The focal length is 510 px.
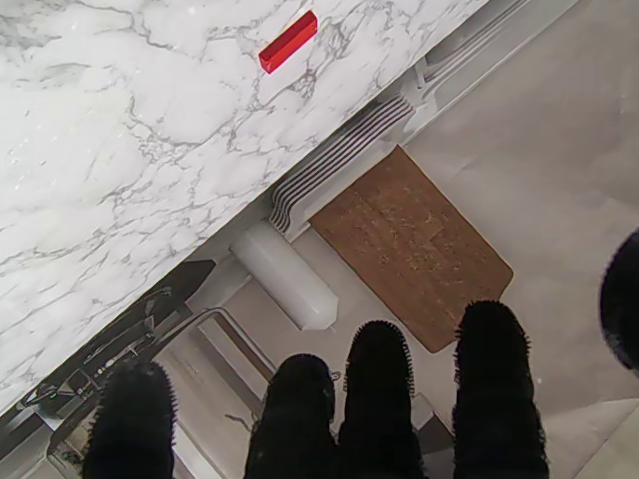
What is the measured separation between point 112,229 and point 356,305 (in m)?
0.36

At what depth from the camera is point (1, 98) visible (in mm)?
200

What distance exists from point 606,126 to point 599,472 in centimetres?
48.4

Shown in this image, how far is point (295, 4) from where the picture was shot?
0.999 ft

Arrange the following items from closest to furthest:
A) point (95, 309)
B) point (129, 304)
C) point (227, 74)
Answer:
point (227, 74), point (95, 309), point (129, 304)

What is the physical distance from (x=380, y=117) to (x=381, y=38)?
0.22 m

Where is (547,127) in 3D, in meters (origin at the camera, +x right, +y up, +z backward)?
(0.329, 0.161, -0.702)

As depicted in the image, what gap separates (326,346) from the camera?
0.66 m

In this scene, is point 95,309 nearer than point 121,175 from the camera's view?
No

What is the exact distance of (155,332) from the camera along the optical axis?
67.2cm

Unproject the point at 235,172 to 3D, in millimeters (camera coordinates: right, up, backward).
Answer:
(-76, 62, -491)

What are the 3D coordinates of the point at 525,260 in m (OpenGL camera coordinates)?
(0.289, -0.030, -0.680)

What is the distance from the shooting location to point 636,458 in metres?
0.63

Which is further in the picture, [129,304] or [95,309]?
[129,304]

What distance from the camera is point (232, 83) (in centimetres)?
32.9

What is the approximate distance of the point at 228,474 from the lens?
63.4cm

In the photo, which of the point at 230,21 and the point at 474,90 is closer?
the point at 230,21

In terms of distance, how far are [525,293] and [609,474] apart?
265 millimetres

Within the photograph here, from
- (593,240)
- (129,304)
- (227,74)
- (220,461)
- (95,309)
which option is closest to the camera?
(227,74)

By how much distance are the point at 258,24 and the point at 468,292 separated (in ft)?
1.60

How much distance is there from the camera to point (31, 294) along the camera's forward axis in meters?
0.36

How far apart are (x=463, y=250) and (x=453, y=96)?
0.729ft

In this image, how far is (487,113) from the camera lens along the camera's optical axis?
0.71 meters
